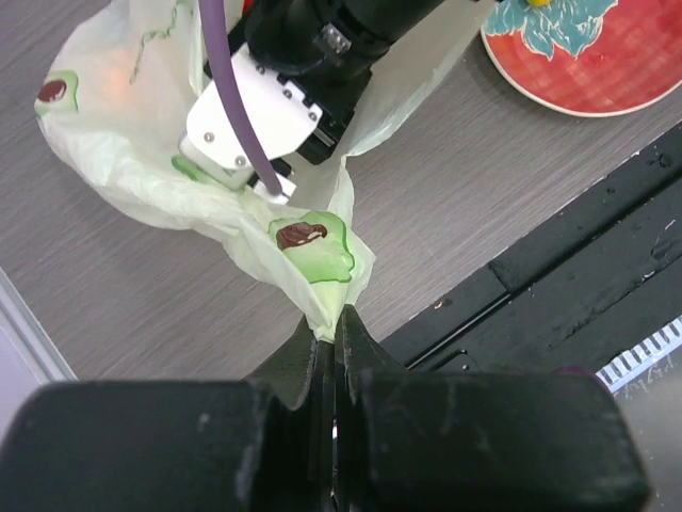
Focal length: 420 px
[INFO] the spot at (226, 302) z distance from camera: 41.5 cm
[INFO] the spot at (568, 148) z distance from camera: 40.0 cm
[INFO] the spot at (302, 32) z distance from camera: 21.9 cm
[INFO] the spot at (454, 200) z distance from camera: 40.5 cm
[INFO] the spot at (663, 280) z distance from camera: 39.0 cm
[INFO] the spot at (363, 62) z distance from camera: 22.4 cm
